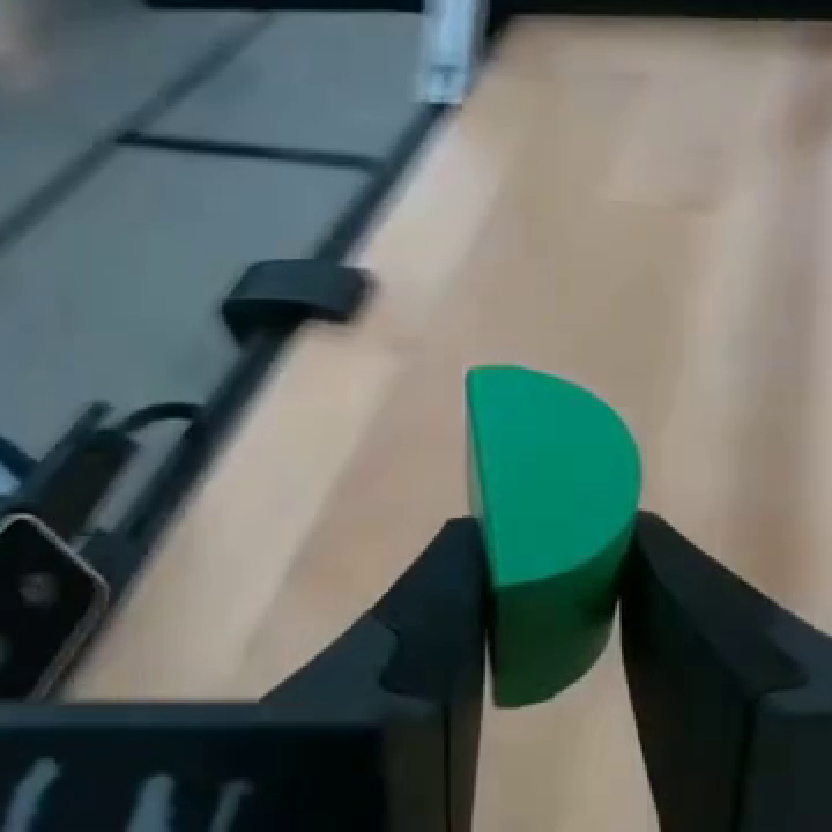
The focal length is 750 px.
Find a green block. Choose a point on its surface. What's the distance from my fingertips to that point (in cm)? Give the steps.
Where the fingertips would meet: at (537, 547), depth ≈ 10.9 cm
Green block: at (544, 530), depth ≈ 8.7 cm
Forward = object depth - fingertip depth = 8.7 - 10.9 = -2.2 cm
Right of the fingertips ≈ -0.1 cm
Down from the fingertips ≈ -0.6 cm
Distance = √(forward² + right² + down²) = √((-2.2)² + (-0.1)² + (-0.6)²) = 2.3 cm
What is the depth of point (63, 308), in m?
1.606
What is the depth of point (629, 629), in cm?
8.8
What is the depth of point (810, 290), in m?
0.265
